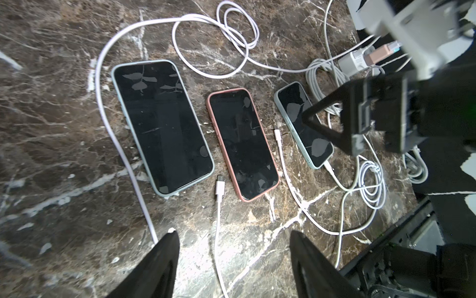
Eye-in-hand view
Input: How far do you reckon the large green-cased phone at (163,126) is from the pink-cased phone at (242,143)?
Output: Approximately 10.8cm
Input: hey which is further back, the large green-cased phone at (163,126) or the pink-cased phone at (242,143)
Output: The pink-cased phone
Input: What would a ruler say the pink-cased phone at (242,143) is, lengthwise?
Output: Approximately 15.2cm
